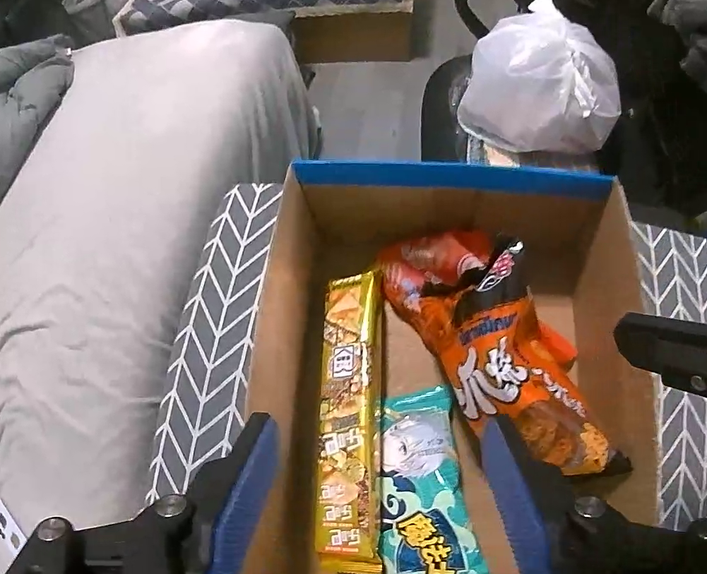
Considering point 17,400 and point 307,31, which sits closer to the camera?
point 17,400

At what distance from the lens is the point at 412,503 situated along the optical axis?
10.21 inches

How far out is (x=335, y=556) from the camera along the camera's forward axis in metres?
0.24

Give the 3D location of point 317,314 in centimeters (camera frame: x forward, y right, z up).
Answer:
(34.9, -2.9, -2.2)

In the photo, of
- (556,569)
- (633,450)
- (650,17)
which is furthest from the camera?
(650,17)

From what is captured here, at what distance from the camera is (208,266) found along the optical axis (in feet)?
1.25

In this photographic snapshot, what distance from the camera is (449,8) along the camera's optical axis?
159.6 centimetres

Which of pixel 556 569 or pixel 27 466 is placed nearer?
pixel 556 569

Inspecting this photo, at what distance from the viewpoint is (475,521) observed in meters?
0.27

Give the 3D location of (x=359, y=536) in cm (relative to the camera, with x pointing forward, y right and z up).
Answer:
(23.7, 0.2, -15.5)

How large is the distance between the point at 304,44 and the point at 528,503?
1637 millimetres

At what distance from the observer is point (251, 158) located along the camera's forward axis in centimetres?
91.7

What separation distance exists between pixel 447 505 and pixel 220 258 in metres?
0.28

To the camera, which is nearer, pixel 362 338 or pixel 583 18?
pixel 362 338

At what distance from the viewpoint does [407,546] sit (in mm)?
246

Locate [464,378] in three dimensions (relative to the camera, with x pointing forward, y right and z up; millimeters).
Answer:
(243, 65, -53)

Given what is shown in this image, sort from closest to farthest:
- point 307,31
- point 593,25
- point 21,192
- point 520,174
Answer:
point 520,174, point 593,25, point 21,192, point 307,31

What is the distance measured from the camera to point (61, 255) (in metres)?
0.73

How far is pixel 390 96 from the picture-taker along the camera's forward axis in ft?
4.59

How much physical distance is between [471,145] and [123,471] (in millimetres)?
759

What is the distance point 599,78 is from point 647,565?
0.69 m

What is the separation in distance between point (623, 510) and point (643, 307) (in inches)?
4.92

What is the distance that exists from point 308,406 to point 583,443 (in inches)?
7.82
